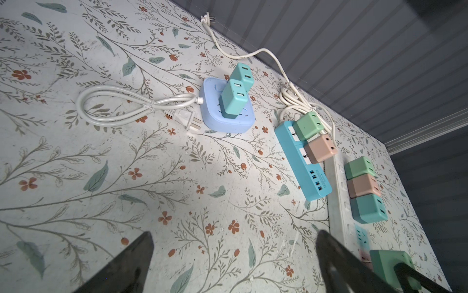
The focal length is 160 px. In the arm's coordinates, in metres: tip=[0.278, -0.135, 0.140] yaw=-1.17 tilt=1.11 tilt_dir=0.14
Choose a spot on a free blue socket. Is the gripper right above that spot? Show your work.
Free blue socket: at (316, 187)
Where the gripper would land: (180, 252)
Error right in the image ≈ 0.226 m
Error up in the image ≈ 0.098 m
Image right, in the arm's axes = (cos(yaw), sin(yaw)) = (cos(-1.17), sin(-1.17)) = (0.390, -0.921)
Image up, in the arm's axes = (-sin(yaw), cos(yaw)) = (0.921, 0.390)
Move = error right × image right + error up × image up = 0.226 × (0.390, -0.921) + 0.098 × (0.921, 0.390) = (0.178, -0.170) m
New position = tip + move = (0.278, -0.135) + (0.178, -0.170) = (0.456, -0.305) m
Length of the move = √(0.178² + (-0.170)²) = 0.246 m
Lined up (within 0.02 m)? 0.246 ≥ 0.02, so no
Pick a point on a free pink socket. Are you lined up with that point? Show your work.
Free pink socket: at (363, 185)
Where the gripper would land: (180, 252)
Error right in the image ≈ 0.331 m
Error up in the image ≈ 0.109 m
Image right, in the arm's axes = (cos(yaw), sin(yaw)) = (cos(-1.17), sin(-1.17)) = (0.390, -0.921)
Image up, in the arm's axes = (-sin(yaw), cos(yaw)) = (0.921, 0.390)
Move = error right × image right + error up × image up = 0.331 × (0.390, -0.921) + 0.109 × (0.921, 0.390) = (0.229, -0.262) m
New position = tip + move = (0.278, -0.135) + (0.229, -0.262) = (0.507, -0.397) m
Length of the move = √(0.229² + (-0.262)²) = 0.348 m
Lined up (within 0.02 m)? 0.348 ≥ 0.02, so no
